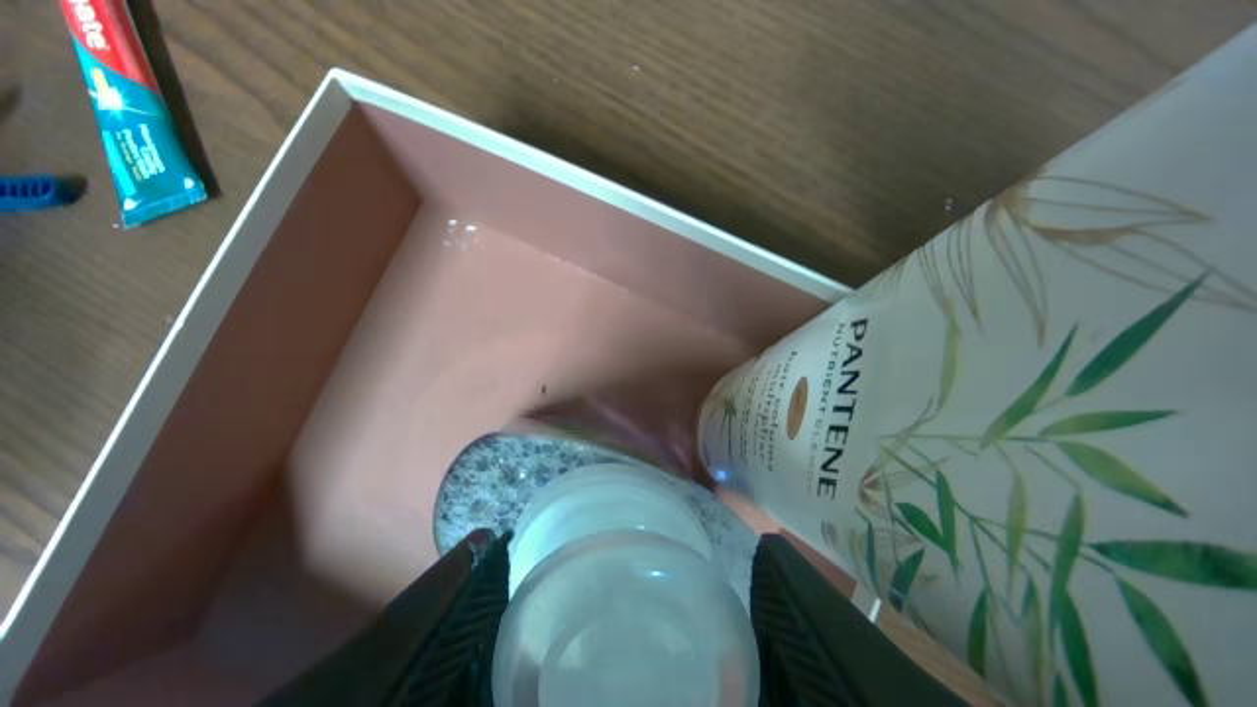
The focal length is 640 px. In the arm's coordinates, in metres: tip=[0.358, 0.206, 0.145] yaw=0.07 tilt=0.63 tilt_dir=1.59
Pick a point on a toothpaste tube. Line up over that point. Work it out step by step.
Toothpaste tube: pixel (160, 185)
Spot straight below the gripper: (621, 584)
Error right in the image ~ -0.181 m
Error up in the image ~ 0.130 m
Image right, in the arm's axes = (cos(yaw), sin(yaw)) = (cos(0.07), sin(0.07)) = (0.998, 0.070)
Image up, in the arm's axes = (-sin(yaw), cos(yaw)) = (-0.070, 0.998)
Move = error right * image right + error up * image up = -0.181 * (0.998, 0.070) + 0.130 * (-0.070, 0.998) = (-0.190, 0.117) m
New position = tip + move = (0.358, 0.206) + (-0.190, 0.117) = (0.168, 0.323) m
Length of the move = sqrt((-0.190)**2 + 0.117**2) = 0.223 m
Lined up before moving (within 0.02 m)? 0.223 >= 0.02, so no
